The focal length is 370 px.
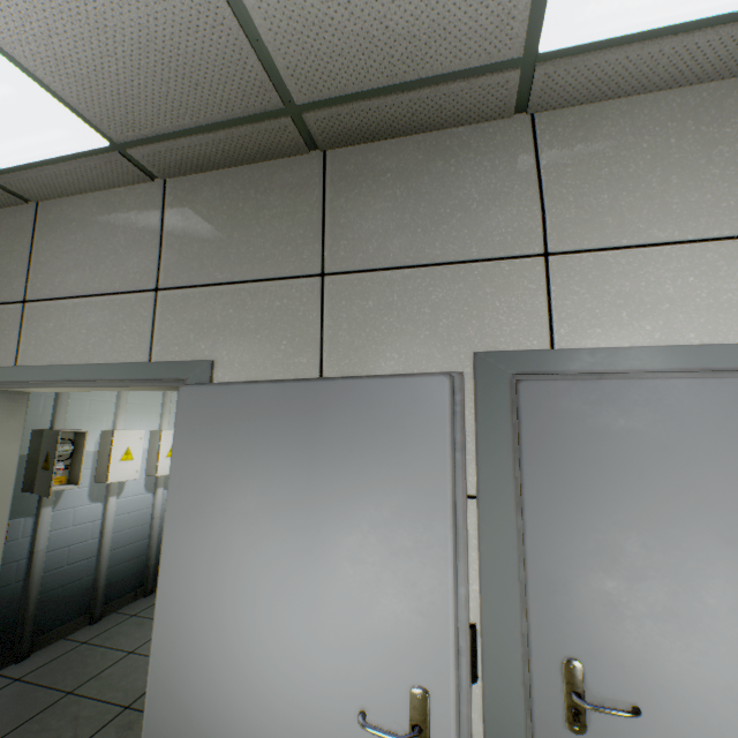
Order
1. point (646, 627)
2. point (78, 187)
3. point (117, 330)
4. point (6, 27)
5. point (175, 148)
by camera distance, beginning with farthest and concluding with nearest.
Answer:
point (78, 187) > point (117, 330) > point (175, 148) > point (6, 27) > point (646, 627)

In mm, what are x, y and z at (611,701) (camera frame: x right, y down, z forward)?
(819, 1123, 1245)

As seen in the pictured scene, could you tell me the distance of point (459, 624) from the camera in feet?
3.84

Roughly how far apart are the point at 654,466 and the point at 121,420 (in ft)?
14.4

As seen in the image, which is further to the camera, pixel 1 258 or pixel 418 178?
pixel 1 258

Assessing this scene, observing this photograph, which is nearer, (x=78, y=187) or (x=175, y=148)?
(x=175, y=148)

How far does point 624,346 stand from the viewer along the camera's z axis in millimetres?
1430

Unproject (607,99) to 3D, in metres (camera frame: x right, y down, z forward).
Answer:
(1.03, -1.17, 1.60)

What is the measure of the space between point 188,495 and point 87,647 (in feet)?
9.22

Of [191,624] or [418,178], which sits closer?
[191,624]

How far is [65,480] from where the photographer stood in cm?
330

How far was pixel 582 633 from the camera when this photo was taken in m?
1.30

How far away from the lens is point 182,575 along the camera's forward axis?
1589 mm

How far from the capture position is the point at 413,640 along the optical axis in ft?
3.82

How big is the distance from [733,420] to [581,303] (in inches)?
25.2

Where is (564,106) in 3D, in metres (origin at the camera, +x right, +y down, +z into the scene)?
(0.87, -1.16, 1.63)

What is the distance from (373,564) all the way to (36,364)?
2.29 metres

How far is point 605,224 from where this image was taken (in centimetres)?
152

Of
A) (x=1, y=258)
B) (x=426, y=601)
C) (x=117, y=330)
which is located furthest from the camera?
(x=1, y=258)

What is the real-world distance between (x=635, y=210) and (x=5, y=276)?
139 inches

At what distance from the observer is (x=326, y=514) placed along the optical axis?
135cm

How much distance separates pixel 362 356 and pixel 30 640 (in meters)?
3.76

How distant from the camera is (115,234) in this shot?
7.21ft
